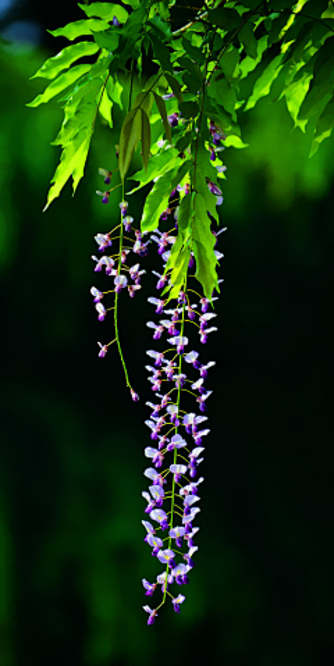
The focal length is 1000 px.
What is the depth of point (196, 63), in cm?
72.1
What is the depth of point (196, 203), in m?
0.724
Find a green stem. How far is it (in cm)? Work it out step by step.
Pixel: (174, 458)
Edge pixels: (163, 602), (183, 305)
Span in pixels = √((183 - 163)² + (602 - 305)²) = 298 px
True span ≈ 25.0 cm
Depth = focal length × true span / span in pixels = 1000 × 25.0 / 298 = 83.9 cm
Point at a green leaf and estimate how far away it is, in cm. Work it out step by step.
Pixel: (203, 248)
Edge pixels: (198, 193), (209, 298)
Span in pixels = √((209 - 198)² + (298 - 193)²) = 106 px
True span ≈ 7.7 cm
Depth = focal length × true span / span in pixels = 1000 × 7.7 / 106 = 72.6 cm
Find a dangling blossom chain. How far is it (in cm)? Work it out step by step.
Pixel: (176, 420)
Edge pixels: (150, 620), (213, 128)
Span in pixels = √((213 - 150)² + (620 - 128)²) = 496 px
True span ≈ 41.6 cm
Depth = focal length × true span / span in pixels = 1000 × 41.6 / 496 = 83.9 cm
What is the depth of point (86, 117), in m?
0.749
